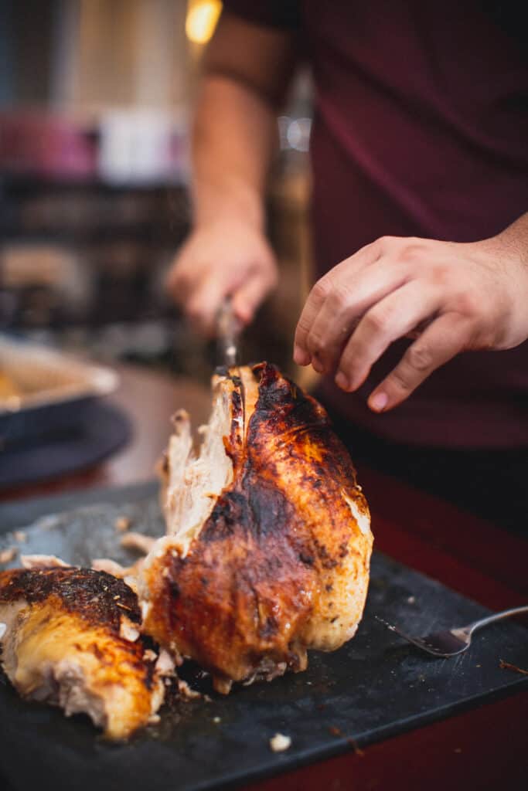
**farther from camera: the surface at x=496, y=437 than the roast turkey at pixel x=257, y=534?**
yes

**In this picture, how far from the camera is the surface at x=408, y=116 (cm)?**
It's about 92.7 cm away.

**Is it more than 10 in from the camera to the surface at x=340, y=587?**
yes

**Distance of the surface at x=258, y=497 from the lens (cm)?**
Maybe 71.3 cm.

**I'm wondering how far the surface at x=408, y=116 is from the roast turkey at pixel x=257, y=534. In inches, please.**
It comes to 15.3 in.

